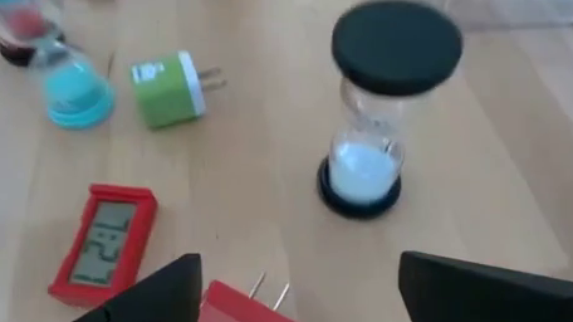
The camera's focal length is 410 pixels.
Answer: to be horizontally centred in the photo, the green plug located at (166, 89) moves right.
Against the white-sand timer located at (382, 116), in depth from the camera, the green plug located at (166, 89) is farther.
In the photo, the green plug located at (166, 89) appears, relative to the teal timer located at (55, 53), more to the right.
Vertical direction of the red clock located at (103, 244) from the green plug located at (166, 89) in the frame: down
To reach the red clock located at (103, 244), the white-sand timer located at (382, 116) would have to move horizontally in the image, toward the left.
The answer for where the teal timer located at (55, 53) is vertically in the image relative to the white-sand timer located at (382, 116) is up.
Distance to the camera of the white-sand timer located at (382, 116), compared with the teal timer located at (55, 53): closer.
